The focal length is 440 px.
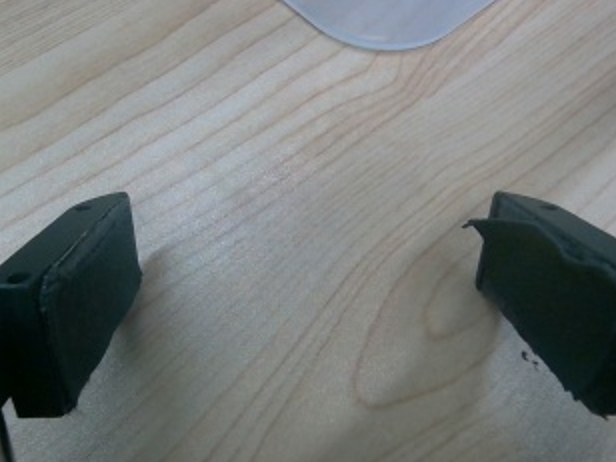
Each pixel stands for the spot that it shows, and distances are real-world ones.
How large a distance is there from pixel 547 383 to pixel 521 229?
39 millimetres

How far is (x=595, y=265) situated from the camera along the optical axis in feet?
0.230

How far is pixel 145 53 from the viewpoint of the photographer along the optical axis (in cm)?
12.8

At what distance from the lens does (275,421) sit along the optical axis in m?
0.091

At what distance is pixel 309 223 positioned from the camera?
0.360 feet

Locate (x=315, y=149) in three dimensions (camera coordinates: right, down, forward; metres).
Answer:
(0.002, -0.022, 0.118)

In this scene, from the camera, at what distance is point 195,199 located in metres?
0.110

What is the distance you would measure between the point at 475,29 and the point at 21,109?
139mm

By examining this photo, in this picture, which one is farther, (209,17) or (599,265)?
(209,17)

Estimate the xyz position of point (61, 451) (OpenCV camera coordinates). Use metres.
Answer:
(-0.051, 0.046, 0.086)

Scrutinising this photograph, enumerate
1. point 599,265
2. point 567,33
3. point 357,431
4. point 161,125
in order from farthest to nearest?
point 567,33 → point 161,125 → point 357,431 → point 599,265

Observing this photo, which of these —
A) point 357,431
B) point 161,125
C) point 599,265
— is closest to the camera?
point 599,265

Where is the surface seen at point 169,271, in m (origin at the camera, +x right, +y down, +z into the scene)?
(-0.034, 0.010, 0.102)

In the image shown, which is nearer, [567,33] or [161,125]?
[161,125]

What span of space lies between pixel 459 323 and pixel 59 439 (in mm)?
91

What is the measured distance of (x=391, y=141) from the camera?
0.397 ft

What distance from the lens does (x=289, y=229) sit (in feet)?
0.357

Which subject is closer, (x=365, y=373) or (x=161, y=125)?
(x=365, y=373)

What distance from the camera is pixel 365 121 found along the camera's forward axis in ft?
0.405

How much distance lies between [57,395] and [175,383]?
1.24 inches

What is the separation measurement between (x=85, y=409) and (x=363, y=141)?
0.308ft

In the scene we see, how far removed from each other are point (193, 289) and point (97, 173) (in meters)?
0.042

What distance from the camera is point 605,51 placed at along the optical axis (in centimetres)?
13.9
